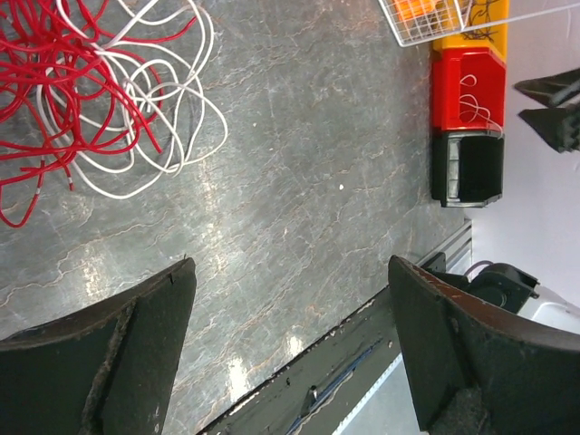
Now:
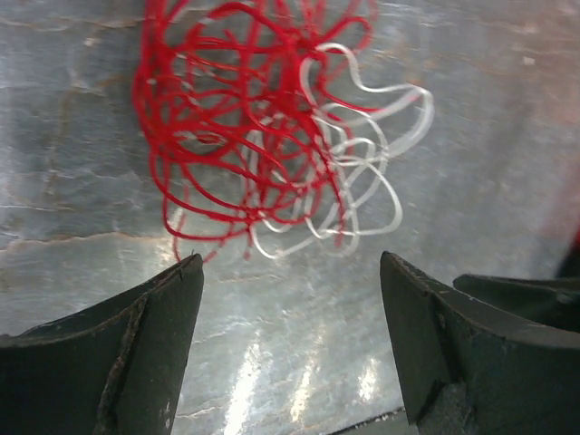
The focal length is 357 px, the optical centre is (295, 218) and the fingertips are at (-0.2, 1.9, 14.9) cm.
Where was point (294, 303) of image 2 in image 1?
[179, 246]
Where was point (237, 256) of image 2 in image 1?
[89, 213]
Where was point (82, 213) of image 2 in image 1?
out of view
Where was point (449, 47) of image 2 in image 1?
out of view
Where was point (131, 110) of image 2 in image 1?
out of view
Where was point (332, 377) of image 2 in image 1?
[258, 310]
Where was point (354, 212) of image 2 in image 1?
[196, 143]
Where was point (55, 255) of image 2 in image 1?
out of view
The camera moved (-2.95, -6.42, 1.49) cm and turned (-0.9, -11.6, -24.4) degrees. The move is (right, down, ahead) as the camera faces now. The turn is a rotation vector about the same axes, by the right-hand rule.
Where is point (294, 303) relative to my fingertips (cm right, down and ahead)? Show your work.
Match in image 1: (179, 246)
Lens distortion: small
With the camera's turn undone = (179, 246) rotated by (0.9, 11.6, 24.4) degrees = (253, 206)
Disparity in y = 206 - 303 = -97 px
Pixels from centre = 206 - 218 = -12 px
Depth = (focal length * move down - pixels from centre * move ahead) / disparity = (357 * (-6.42) - (-12) * 1.49) / (-97) = (-2291.94 - (-17.88)) / (-97) = -2274.06 / (-97) = 23.4 cm
Right of the camera = (x - centre x) * depth / focal length = (294 - 295) * 23.4 / 357 = -0.1 cm
Down from the camera = (y - centre y) * depth / focal length = (303 - 218) * 23.4 / 357 = 5.6 cm
Offset = (right, down, depth) - fingertips = (-0.1, 5.6, 23.4) - (-0.2, 1.9, 14.9) = (0.1, 3.7, 8.5) cm
Between the fingers? no
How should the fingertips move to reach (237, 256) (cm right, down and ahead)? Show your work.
Match in image 1: (89, 213)
Lens distortion: small
With the camera's turn undone = (89, 213) rotated by (0.9, 11.6, 24.4) degrees = (193, 145)
Disparity in y = 145 - 256 = -111 px
Pixels from centre = 145 - 218 = -73 px
Depth = (focal length * move down - pixels from centre * move ahead) / disparity = (357 * (-6.42) - (-73) * 1.49) / (-111) = (-2291.94 - (-108.77)) / (-111) = -2183.17 / (-111) = 19.7 cm
Right of the camera = (x - centre x) * depth / focal length = (237 - 295) * 19.7 / 357 = -3.2 cm
Down from the camera = (y - centre y) * depth / focal length = (256 - 218) * 19.7 / 357 = 2.1 cm
Offset = (right, down, depth) - fingertips = (-3.2, 2.1, 19.7) - (-0.2, 1.9, 14.9) = (-3.0, 0.2, 4.8) cm
Between the fingers? no
